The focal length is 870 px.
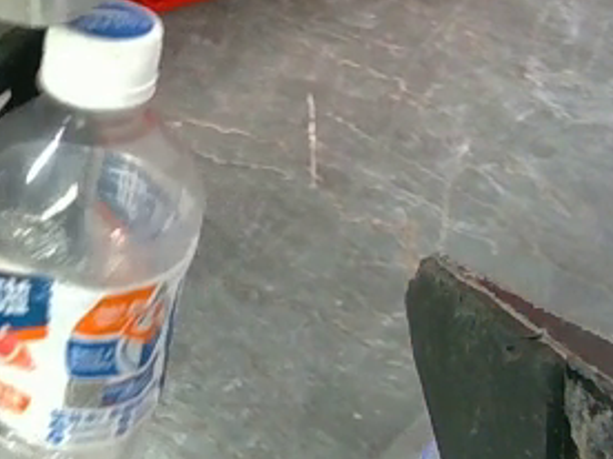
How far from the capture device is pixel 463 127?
0.53 meters

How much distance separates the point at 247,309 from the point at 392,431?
10.2cm

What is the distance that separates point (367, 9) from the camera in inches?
23.03

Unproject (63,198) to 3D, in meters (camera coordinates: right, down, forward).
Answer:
(-0.063, -0.008, 0.218)

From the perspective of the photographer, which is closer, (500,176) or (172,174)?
(172,174)

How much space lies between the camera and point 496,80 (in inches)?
21.51

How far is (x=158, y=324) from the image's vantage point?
0.25m

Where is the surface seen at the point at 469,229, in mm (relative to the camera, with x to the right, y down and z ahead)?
(89, -1, 503)

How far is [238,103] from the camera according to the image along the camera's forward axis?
562 millimetres

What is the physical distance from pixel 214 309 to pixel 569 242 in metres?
0.20

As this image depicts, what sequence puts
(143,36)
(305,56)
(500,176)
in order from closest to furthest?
(143,36) → (500,176) → (305,56)

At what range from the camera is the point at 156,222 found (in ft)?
0.76

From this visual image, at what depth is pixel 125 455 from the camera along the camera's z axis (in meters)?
0.28

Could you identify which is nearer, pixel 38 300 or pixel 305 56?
pixel 38 300

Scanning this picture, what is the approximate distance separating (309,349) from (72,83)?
0.970 ft

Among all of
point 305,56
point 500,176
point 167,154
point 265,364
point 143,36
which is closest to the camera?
point 143,36

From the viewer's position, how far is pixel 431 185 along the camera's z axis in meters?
0.52

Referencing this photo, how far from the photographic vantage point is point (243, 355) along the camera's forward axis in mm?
483

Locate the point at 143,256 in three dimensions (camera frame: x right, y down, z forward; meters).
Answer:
(-0.044, 0.007, 0.231)

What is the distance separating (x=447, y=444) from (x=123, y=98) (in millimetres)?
121

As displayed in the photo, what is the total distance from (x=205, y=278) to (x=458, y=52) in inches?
8.42

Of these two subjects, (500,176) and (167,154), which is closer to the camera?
(167,154)

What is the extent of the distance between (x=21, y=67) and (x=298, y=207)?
290 millimetres
